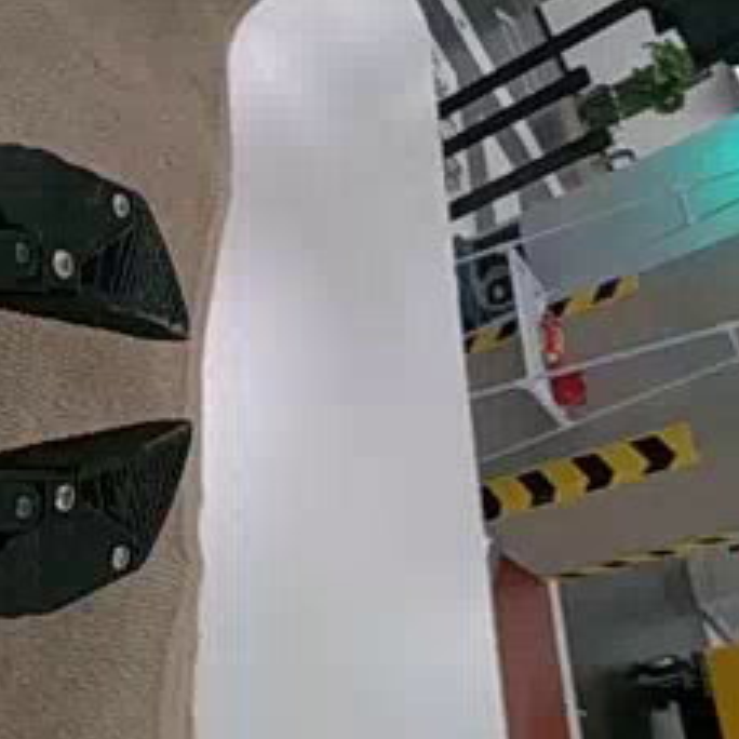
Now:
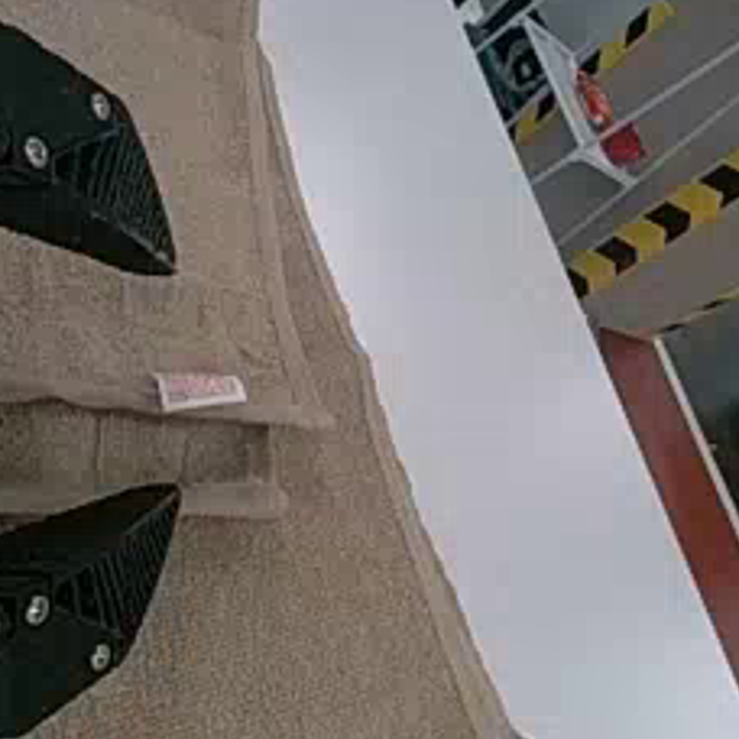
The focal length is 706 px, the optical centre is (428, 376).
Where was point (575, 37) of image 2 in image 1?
[550, 279]
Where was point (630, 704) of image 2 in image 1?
out of view
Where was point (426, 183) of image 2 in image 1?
[360, 372]
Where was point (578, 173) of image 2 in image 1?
[520, 400]
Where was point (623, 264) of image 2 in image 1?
[540, 499]
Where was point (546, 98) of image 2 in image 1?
[510, 323]
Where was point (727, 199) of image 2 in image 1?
[652, 468]
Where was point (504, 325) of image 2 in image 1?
[395, 557]
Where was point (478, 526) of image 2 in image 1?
out of view
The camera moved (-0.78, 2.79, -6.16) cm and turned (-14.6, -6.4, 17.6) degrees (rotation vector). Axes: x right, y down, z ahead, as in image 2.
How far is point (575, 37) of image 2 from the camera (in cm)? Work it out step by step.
Same point in image 1: (550, 279)
Lens distortion: small
With the camera's turn undone = (550, 279) rotated by (14.6, 6.4, -17.6) degrees = (577, 32)
Shift in y = 32 - 37 = -5 px, too small to triangulate
Depth by eye: about 246.4 cm
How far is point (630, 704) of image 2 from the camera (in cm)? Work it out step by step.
Same point in image 1: out of view, so can't triangulate
Depth by eye: about 36.6 cm
